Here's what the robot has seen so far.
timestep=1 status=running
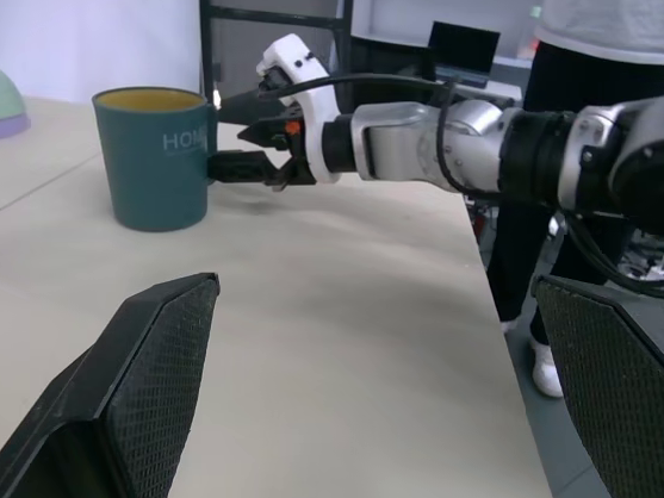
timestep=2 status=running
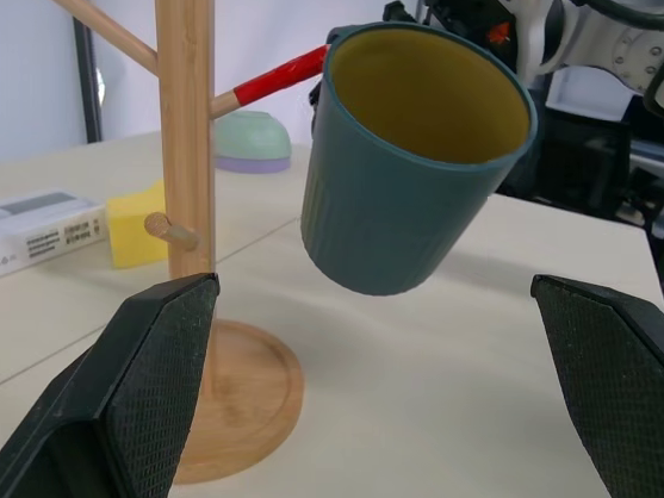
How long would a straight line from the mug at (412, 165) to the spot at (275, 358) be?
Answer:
19 centimetres
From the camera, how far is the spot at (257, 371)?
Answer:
29 centimetres
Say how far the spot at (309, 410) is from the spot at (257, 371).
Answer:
4 centimetres
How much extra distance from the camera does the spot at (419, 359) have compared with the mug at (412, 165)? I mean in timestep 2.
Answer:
17 centimetres
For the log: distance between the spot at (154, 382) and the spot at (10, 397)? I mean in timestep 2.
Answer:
27 centimetres
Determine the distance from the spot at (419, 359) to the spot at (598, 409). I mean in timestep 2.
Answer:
26 centimetres
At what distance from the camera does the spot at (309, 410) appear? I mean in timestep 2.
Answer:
28 centimetres
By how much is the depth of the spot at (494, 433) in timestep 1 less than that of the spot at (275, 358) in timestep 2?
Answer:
7 centimetres
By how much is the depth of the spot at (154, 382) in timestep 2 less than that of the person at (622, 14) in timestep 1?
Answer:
78 centimetres
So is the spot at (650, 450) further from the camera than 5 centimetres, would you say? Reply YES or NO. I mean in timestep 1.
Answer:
YES
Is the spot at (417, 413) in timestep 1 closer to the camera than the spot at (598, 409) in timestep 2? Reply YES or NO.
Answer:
NO
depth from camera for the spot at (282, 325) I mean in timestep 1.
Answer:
29 centimetres
